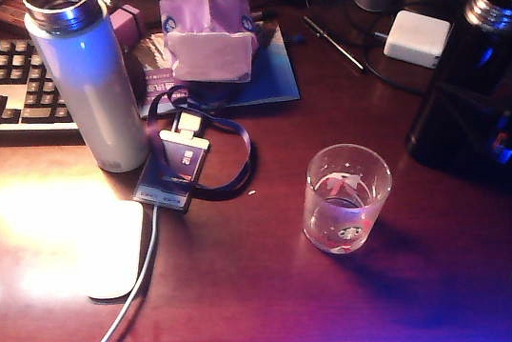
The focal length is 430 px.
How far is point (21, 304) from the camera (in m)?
0.424
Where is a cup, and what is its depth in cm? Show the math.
Position in the image: (346, 199)
Endpoints: (343, 253), (352, 144)
Size in pixels = √((352 − 343)² + (253 − 144)²) = 109 px
Physical size ≈ 11.4 cm
Depth = focal length × physical size ÷ size in pixels = 430 × 11.4 ÷ 109 = 45.0 cm
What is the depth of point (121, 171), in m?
0.505
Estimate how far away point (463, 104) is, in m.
0.433
